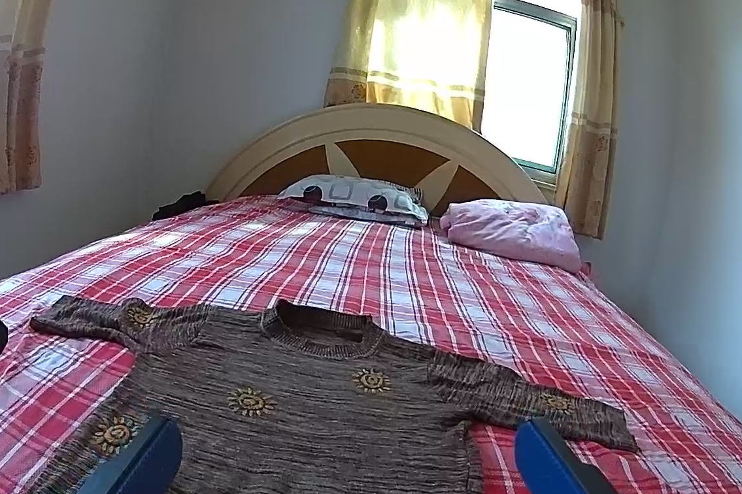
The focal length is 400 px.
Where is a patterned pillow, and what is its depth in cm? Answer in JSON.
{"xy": [351, 197], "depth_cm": 165.4}
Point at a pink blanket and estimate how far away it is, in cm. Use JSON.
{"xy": [511, 230], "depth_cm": 147.0}
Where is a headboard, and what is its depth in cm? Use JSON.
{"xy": [409, 148], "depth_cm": 185.3}
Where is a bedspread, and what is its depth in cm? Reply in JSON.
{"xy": [540, 321], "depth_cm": 82.4}
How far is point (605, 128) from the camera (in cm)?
156.5
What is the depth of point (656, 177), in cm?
165.9
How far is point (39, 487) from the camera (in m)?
0.249
